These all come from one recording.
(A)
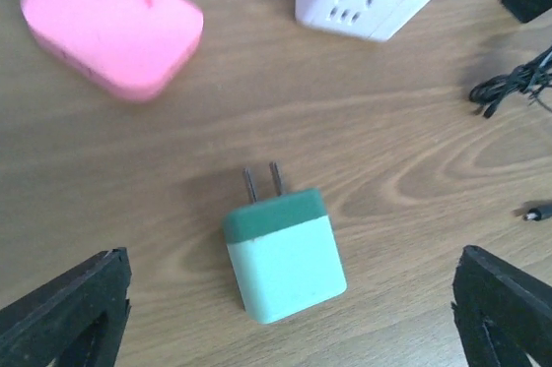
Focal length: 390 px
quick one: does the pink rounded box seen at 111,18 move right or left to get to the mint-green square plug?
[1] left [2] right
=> [2] right
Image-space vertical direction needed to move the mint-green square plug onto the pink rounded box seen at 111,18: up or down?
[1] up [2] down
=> [1] up
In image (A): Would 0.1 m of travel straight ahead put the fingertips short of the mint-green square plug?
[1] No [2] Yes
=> [1] No
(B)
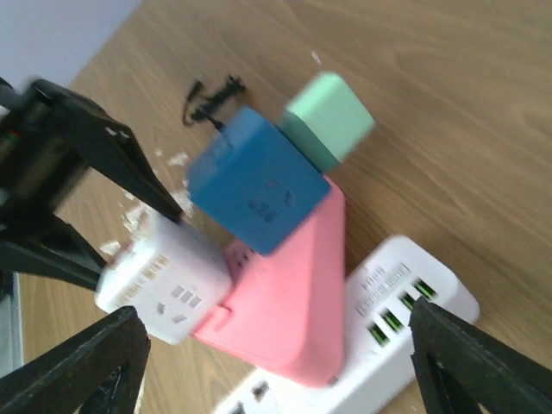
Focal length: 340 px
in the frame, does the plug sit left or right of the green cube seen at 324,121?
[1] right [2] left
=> [2] left
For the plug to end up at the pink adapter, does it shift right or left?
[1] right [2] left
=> [1] right
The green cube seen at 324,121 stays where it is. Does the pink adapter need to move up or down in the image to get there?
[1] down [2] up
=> [2] up
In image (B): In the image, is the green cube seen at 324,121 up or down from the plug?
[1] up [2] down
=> [1] up
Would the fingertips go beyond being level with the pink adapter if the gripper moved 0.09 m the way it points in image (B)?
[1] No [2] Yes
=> [2] Yes
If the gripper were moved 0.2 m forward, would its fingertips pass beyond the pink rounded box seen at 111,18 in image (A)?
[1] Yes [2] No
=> [1] Yes
